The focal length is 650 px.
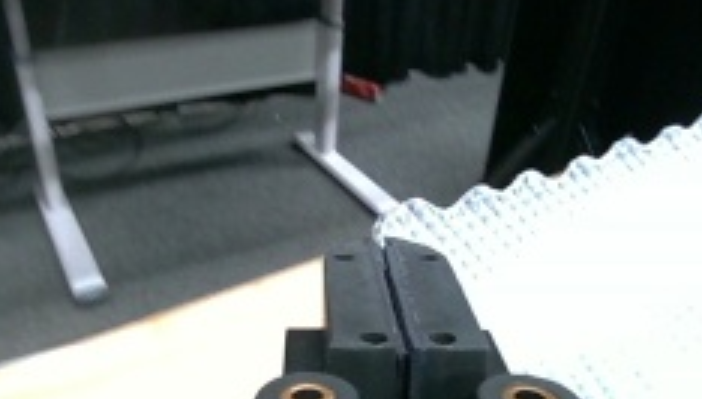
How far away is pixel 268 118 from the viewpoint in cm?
204.9

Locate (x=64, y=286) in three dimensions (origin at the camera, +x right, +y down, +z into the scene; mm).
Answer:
(-598, 181, 1313)

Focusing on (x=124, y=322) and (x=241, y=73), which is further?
(x=241, y=73)

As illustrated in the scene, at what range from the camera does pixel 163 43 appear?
1.505m

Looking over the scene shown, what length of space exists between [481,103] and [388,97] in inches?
12.73

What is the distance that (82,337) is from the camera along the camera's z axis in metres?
1.198

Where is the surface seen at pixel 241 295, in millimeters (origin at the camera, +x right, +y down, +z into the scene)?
(-68, 59, 394)

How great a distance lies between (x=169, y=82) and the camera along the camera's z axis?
5.082ft

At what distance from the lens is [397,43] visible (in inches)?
91.54

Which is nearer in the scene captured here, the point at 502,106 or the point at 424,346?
the point at 424,346

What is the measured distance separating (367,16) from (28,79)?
1180 mm

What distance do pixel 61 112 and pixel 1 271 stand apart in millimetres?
374

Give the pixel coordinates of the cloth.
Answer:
(700, 334)

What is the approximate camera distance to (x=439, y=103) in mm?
2282

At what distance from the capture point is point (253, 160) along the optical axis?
182.3 centimetres

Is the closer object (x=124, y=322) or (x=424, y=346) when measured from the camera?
(x=424, y=346)

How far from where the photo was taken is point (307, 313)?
386 millimetres

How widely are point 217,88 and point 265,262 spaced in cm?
47.7
